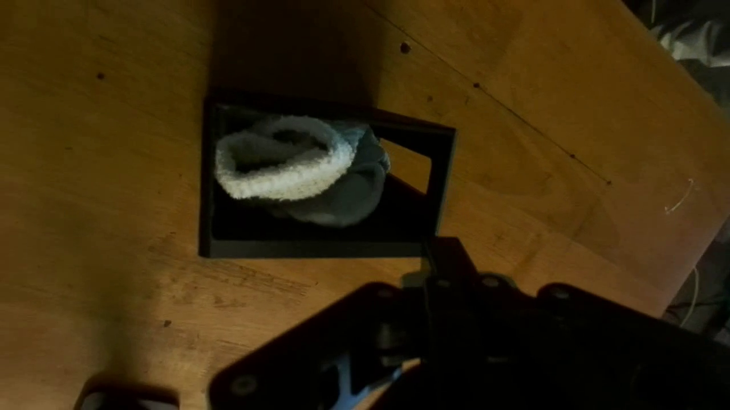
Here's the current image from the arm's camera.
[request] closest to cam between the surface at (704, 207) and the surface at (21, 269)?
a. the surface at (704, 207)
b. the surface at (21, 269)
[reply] b. the surface at (21, 269)
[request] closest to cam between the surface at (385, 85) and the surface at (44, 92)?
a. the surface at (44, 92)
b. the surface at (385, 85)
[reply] a. the surface at (44, 92)
